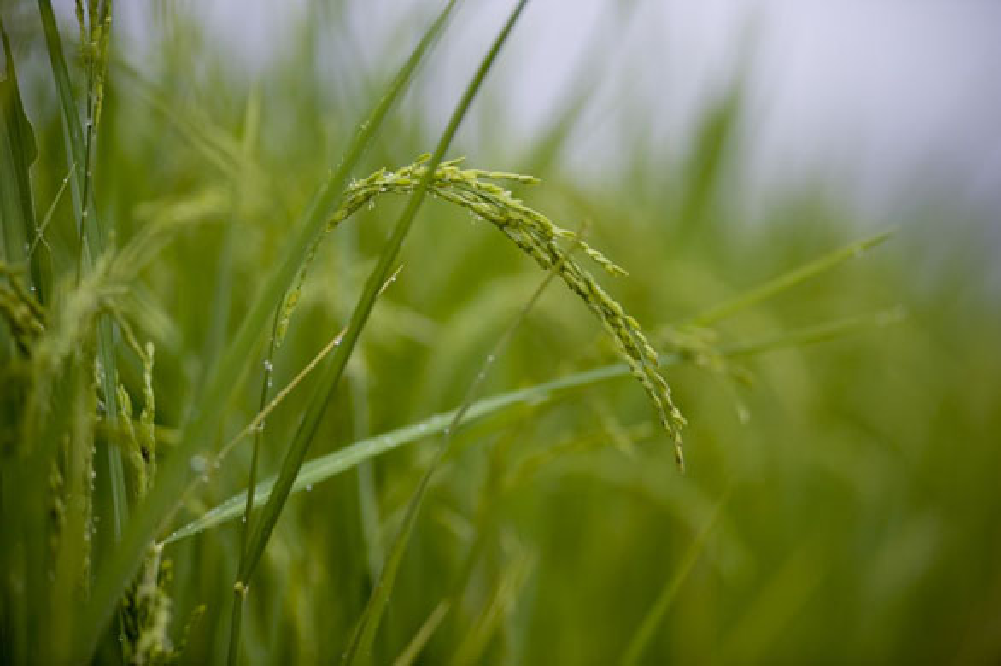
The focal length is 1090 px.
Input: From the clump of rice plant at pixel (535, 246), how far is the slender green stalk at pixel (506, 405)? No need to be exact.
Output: Just about 5 inches.
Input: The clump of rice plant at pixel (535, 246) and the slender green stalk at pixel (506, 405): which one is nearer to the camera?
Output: The clump of rice plant.
